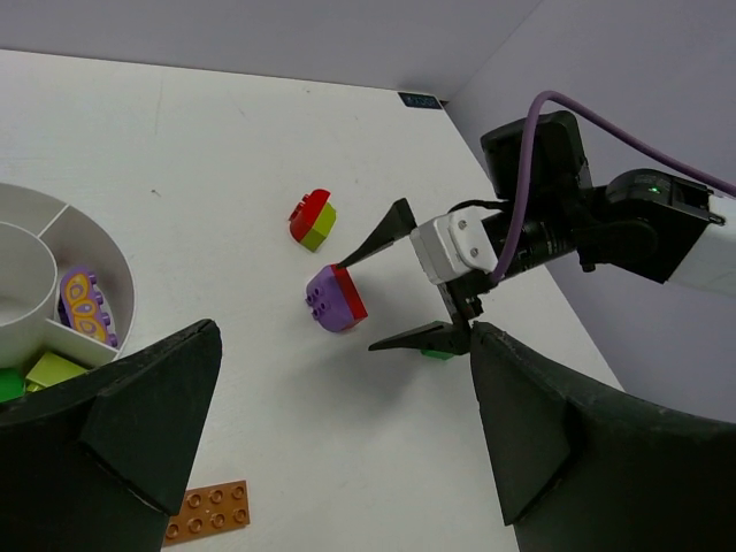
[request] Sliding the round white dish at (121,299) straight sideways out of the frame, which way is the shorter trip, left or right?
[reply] left
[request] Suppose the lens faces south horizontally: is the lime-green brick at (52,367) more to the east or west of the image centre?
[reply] east
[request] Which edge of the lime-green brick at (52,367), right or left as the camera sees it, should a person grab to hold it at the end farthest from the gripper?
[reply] left
